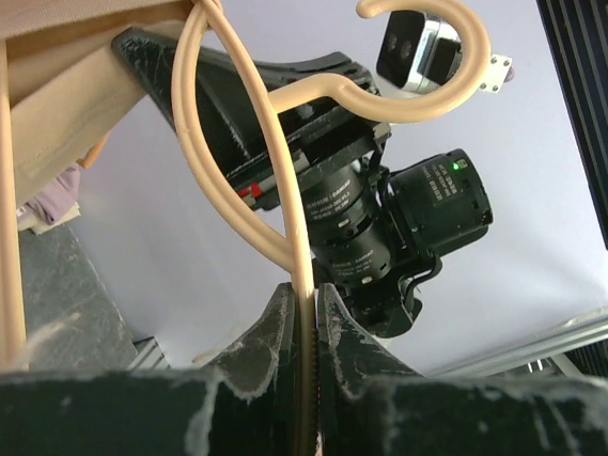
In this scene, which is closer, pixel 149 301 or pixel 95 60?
pixel 95 60

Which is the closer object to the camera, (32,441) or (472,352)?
(32,441)

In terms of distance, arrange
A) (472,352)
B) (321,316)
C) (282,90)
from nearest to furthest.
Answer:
(321,316)
(282,90)
(472,352)

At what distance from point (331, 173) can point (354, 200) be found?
1.40 inches

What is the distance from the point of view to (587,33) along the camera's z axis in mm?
2407

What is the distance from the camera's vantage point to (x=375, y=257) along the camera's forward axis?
0.282 meters

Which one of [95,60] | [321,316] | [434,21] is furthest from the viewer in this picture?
[434,21]

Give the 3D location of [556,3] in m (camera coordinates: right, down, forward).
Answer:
(1.571, -1.399, 2.542)

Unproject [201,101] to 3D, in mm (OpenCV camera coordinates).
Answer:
(-51, -62, 208)

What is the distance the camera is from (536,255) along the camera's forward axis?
79.5 centimetres

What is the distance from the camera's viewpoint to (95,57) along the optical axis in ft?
0.627

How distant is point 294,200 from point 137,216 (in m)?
0.791

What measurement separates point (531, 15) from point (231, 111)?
27.55 inches

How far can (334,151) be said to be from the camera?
221mm

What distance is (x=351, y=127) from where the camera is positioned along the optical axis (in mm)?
222

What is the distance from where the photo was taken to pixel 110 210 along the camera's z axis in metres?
0.856

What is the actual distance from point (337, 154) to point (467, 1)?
24.93 inches

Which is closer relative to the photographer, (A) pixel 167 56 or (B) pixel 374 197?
(A) pixel 167 56

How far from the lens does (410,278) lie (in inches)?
12.11

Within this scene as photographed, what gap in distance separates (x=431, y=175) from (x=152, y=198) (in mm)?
689

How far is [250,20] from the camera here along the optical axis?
28.74 inches

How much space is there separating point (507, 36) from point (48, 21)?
0.736m

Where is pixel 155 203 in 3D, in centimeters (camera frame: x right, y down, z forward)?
(-29.8, -4.9, 84.3)
